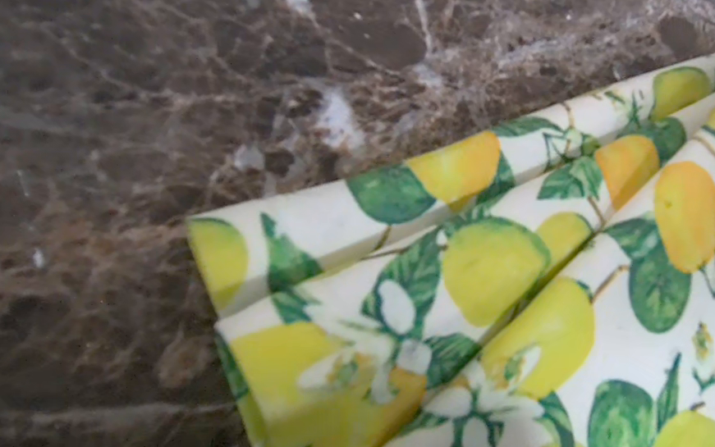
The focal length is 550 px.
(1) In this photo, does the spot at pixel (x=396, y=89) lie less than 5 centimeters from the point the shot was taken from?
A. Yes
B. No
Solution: B
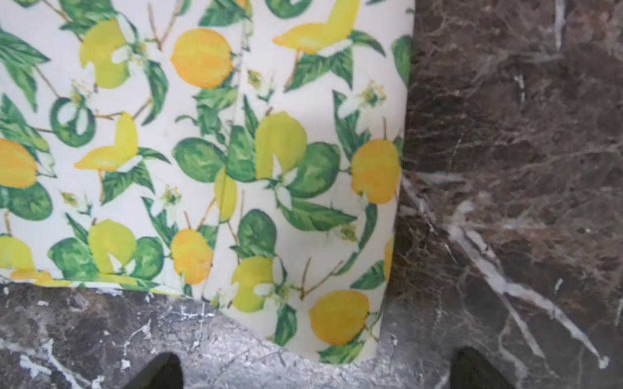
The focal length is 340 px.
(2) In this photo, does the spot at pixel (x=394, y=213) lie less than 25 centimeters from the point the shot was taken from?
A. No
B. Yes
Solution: B
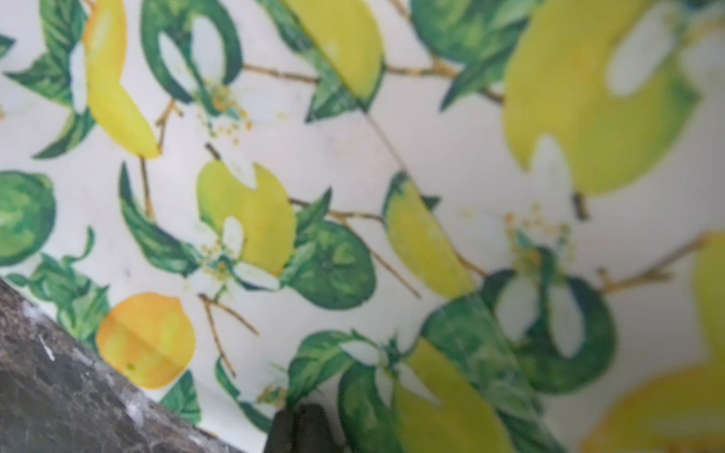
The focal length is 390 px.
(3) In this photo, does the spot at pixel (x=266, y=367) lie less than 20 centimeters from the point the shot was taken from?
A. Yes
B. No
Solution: A
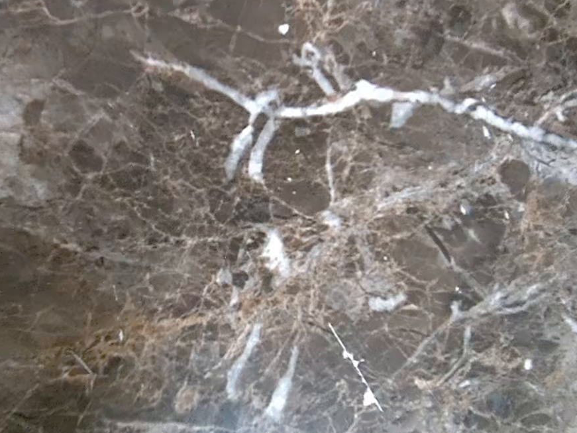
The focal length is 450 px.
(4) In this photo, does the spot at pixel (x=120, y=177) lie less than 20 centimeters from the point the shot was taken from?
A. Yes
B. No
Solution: A
